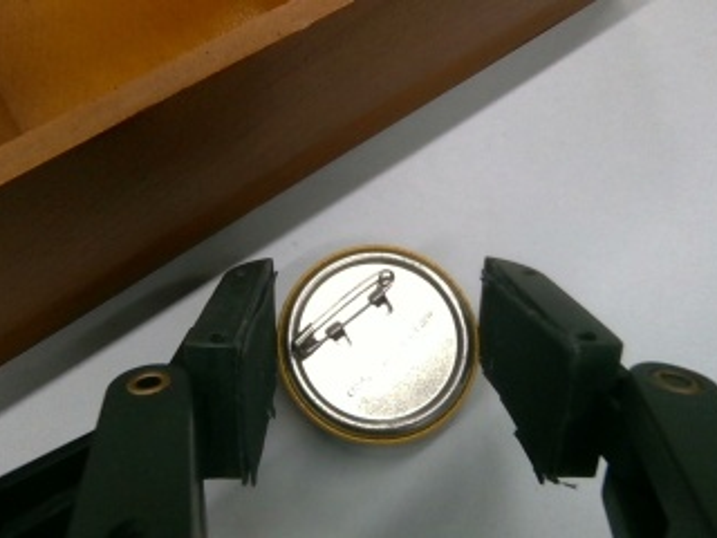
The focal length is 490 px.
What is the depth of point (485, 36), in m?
0.14
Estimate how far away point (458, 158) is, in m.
0.14
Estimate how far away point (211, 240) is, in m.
0.13
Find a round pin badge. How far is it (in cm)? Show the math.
Position in the image: (377, 344)
Edges: (278, 345), (476, 345)
Size in pixels = 476 - 278 = 198 px
Actual size ≈ 3.8 cm
Distance = focal length × actual size / size in pixels = 490 × 3.8 / 198 = 9.4 cm
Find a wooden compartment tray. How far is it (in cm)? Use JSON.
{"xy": [77, 128], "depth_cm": 7.9}
